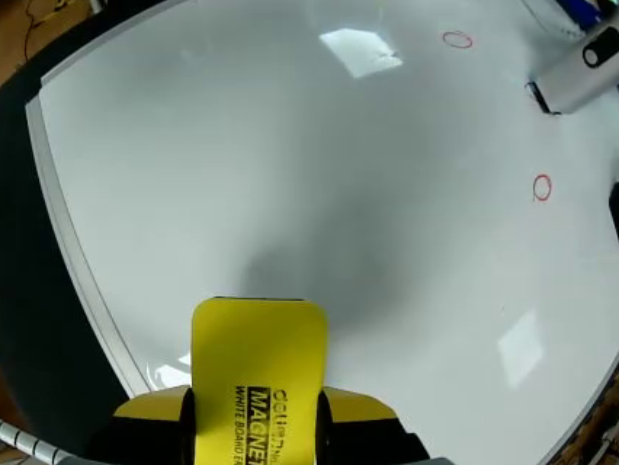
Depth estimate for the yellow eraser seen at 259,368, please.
9.1 cm
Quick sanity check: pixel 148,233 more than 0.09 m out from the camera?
yes
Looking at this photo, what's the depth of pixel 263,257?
17.8 cm
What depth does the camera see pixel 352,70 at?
20.8 cm
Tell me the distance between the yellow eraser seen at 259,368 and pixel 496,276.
19.0 cm
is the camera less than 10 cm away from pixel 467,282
no
